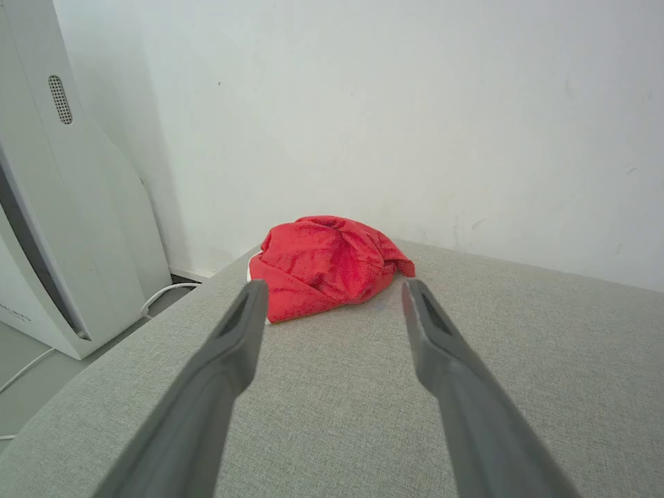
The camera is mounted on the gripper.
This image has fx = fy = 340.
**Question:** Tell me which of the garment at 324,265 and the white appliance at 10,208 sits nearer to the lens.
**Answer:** garment

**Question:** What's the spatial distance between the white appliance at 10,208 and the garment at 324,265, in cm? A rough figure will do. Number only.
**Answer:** 68

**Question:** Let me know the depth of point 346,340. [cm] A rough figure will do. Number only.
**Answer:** 31

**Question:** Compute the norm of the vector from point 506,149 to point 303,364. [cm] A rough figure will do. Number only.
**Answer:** 49

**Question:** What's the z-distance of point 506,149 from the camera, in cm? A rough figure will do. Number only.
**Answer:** 56

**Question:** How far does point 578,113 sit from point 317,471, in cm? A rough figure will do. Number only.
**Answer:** 59

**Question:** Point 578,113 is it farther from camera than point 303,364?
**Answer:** yes

